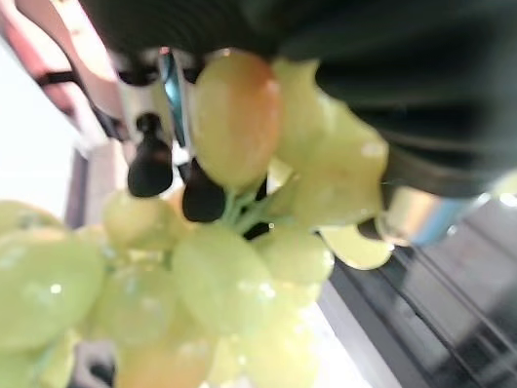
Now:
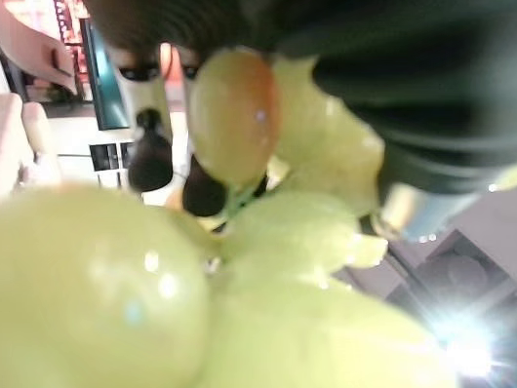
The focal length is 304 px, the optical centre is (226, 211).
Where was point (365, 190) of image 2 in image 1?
moved
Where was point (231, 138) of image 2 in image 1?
moved
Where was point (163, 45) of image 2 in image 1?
on the gripper
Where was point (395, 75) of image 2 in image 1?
on the gripper
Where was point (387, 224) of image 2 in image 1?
on the gripper
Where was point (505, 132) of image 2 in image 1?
on the gripper
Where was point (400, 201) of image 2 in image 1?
on the gripper
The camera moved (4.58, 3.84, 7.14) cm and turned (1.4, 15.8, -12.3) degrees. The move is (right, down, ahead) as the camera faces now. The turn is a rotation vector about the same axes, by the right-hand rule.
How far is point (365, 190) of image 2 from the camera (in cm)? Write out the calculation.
Same point in image 1: it moved, so can't triangulate
Depth by eye ≈ 7.2 cm
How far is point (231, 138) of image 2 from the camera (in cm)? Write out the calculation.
Same point in image 1: it moved, so can't triangulate
Depth by eye ≈ 7.3 cm
